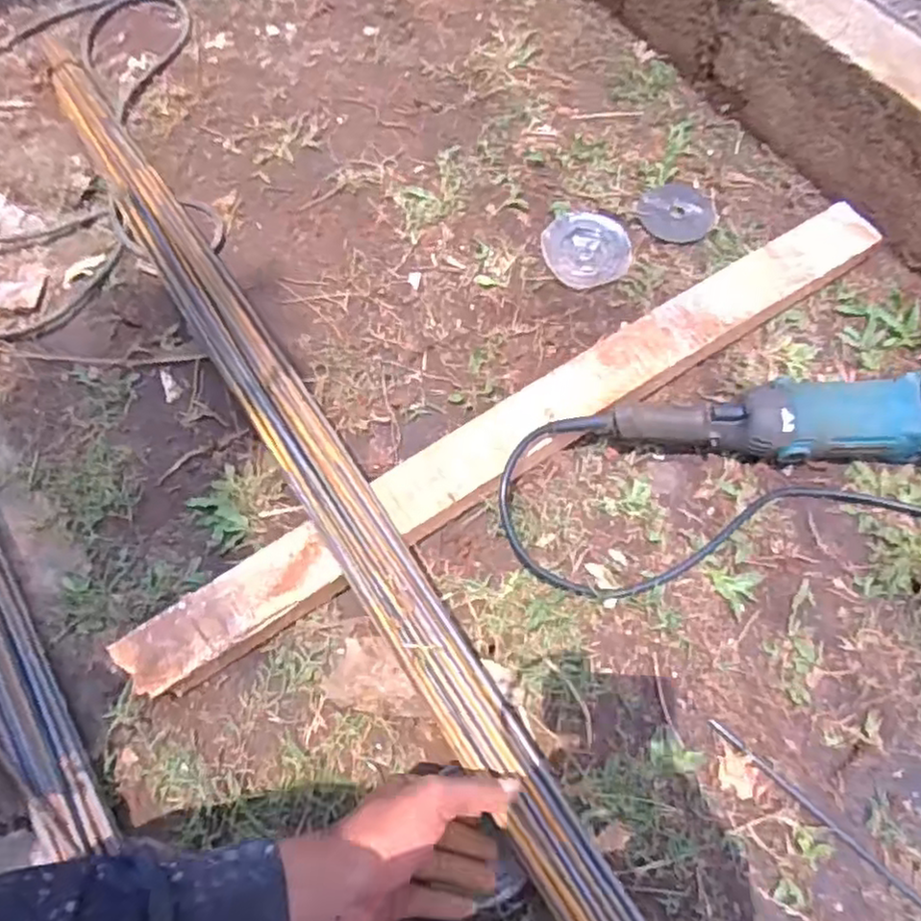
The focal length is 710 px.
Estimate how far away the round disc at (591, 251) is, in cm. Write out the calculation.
Endpoints: (540, 250), (632, 250)
Actual span ≈ 9.3 cm
Span in the image = 632 − 540 = 92 px
Depth = focal length × actual span / span in the image = 710 × 9.3 / 92 = 71.8 cm
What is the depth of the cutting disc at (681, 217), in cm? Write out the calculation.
Endpoints: (635, 213), (717, 214)
Actual span ≈ 8.4 cm
Span in the image = √((717 − 635)² + (214 − 213)²) = 82 px
Depth = focal length × actual span / span in the image = 710 × 8.4 / 82 = 72.7 cm
